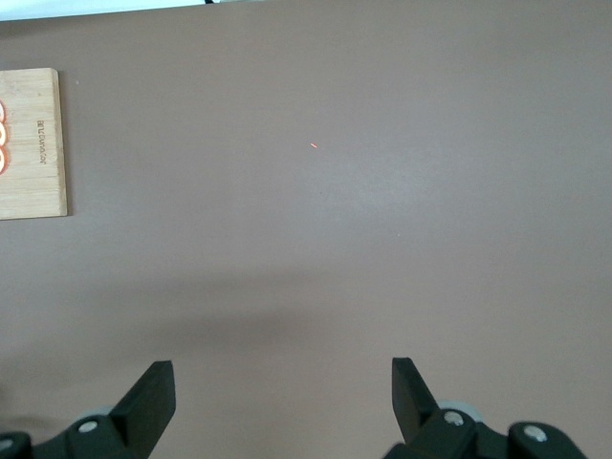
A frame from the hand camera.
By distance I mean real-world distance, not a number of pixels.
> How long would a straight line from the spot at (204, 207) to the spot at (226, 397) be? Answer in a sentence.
Measured point to point, the spot at (204, 207) and the spot at (226, 397) are 0.311 m apart.
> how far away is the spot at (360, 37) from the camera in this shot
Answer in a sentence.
The distance between the lens and the spot at (360, 37) is 0.574 m.
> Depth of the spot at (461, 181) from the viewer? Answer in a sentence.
In this image, the depth of the spot at (461, 181) is roughly 0.574 m.
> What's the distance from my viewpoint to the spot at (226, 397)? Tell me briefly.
The spot at (226, 397) sits 0.603 m from the camera.
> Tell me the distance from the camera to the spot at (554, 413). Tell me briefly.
The depth of the spot at (554, 413) is 0.579 m.
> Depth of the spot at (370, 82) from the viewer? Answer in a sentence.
The camera is separated from the spot at (370, 82) by 0.576 m.
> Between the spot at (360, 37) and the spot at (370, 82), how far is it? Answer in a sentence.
The estimated distance from the spot at (360, 37) to the spot at (370, 82) is 0.072 m.
